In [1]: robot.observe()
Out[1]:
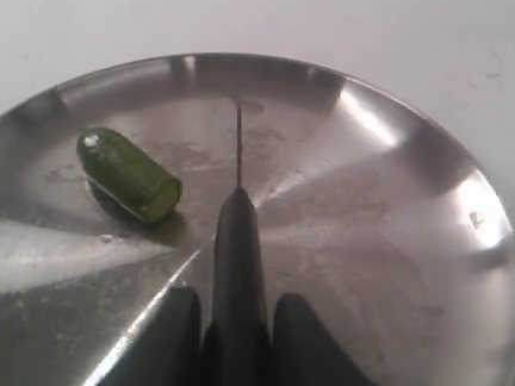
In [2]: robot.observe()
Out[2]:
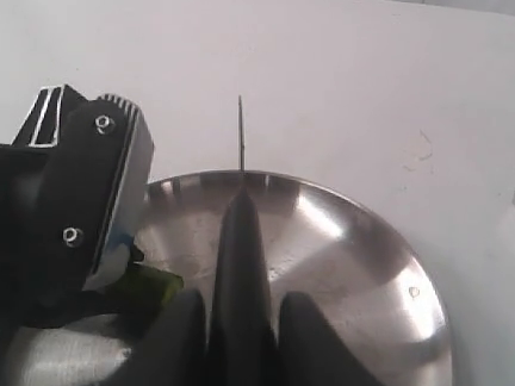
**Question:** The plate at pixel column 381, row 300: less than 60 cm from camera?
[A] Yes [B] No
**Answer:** [A]

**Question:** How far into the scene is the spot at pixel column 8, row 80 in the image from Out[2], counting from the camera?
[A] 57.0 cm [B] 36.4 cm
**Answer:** [A]

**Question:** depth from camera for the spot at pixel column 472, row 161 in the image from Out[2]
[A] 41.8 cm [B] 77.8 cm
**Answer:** [A]

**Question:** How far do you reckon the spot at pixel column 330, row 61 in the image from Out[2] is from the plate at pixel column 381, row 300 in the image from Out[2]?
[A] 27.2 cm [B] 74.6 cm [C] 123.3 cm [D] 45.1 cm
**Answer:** [A]

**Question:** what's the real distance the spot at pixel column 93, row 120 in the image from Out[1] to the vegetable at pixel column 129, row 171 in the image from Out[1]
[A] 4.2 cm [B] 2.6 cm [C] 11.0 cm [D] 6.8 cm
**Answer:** [D]

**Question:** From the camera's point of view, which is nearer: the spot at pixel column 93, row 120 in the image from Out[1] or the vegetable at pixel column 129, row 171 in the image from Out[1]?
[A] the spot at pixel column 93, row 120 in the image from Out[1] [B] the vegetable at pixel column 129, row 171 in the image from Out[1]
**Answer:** [B]

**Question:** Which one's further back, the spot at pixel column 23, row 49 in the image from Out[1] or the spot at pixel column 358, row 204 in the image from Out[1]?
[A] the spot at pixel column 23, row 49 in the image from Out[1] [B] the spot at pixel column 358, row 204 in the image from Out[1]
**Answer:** [A]

